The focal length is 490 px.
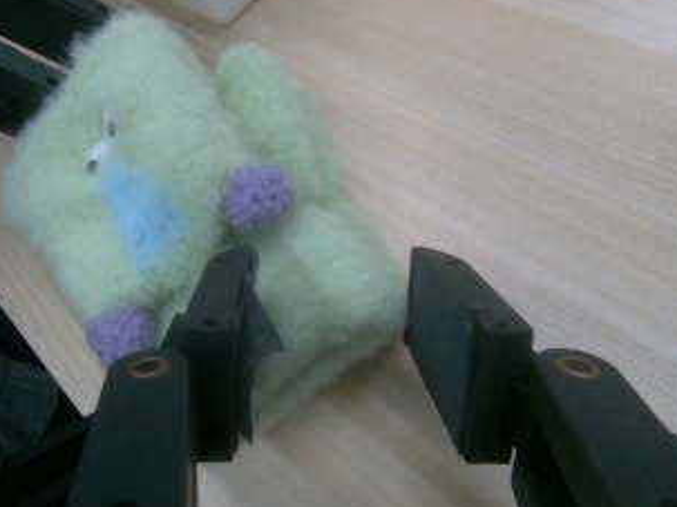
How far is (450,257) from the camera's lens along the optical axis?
95 mm

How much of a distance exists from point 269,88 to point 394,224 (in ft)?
0.172

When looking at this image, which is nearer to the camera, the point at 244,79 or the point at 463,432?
the point at 463,432

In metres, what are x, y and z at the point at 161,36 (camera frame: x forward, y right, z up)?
(0.117, -0.044, 0.054)

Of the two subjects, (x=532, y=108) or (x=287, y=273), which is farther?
(x=532, y=108)

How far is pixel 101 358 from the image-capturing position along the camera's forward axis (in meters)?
0.092

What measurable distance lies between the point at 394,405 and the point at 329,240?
4.7cm

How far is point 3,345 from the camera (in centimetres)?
25.1

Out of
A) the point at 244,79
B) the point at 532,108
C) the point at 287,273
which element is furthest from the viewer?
the point at 532,108

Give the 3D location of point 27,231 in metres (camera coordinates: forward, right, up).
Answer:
(0.117, -0.080, 0.006)

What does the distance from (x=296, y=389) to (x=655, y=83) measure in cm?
13.2

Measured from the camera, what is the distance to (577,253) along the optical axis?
0.432 ft

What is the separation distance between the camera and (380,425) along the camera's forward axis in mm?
123

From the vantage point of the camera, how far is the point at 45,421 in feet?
0.734

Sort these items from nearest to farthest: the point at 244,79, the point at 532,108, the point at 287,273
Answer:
the point at 287,273
the point at 244,79
the point at 532,108

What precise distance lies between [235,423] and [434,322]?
3.8 centimetres

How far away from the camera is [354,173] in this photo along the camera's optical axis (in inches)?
6.09

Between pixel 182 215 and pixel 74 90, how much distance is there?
45 mm

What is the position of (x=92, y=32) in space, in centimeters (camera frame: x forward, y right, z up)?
(14.4, -7.7, 7.0)

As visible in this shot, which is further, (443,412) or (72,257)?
(72,257)

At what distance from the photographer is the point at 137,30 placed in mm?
115

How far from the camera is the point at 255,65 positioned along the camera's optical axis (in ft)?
0.414

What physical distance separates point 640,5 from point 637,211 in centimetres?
7.1
